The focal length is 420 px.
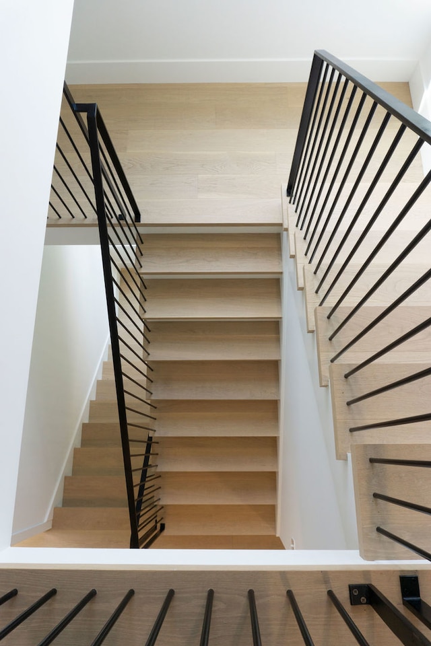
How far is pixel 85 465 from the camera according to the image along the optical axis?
368cm

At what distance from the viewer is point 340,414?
57.3 inches

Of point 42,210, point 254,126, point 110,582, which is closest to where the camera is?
point 110,582

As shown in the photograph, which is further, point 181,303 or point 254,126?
point 254,126

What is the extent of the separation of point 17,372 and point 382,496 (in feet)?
3.55

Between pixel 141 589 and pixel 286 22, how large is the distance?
4.07 metres

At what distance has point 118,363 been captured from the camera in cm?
217

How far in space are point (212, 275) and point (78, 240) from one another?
1.05 meters

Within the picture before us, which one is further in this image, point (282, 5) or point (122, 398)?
point (282, 5)

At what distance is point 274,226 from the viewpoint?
10.2 ft

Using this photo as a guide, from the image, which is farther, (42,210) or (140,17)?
(140,17)

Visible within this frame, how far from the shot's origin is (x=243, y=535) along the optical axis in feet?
11.3

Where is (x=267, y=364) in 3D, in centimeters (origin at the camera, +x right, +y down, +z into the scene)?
(42, 33, 341)

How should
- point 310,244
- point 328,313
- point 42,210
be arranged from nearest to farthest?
point 42,210 < point 328,313 < point 310,244

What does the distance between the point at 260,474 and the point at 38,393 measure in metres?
1.91

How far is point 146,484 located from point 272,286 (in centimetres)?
184

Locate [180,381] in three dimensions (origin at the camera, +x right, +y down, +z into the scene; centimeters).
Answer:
(-28, 46, 332)

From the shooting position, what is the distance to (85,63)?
12.4 ft

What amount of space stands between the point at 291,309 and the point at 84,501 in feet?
7.63

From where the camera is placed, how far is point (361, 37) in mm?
3582

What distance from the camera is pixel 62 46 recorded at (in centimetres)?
172

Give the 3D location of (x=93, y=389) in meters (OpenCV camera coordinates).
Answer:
(-1.27, 0.70, 4.39)

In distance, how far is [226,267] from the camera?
3027mm
